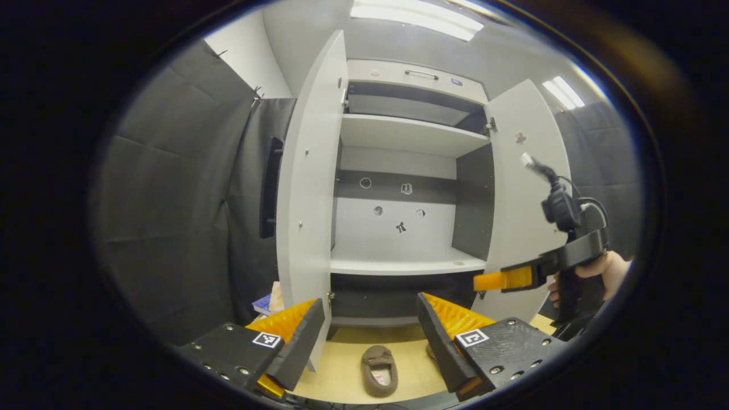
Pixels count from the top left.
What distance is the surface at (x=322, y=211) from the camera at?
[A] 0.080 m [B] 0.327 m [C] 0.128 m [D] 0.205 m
B
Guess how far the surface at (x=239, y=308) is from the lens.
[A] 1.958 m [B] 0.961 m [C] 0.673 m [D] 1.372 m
C
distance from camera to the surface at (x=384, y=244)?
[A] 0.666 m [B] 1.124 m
A
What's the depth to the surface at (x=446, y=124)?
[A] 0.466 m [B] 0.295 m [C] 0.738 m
C
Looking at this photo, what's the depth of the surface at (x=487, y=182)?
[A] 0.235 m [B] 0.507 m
B
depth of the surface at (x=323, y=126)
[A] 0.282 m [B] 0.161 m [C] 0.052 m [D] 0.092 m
A
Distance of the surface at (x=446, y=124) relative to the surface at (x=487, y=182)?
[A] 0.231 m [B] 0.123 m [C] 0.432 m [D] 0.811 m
C
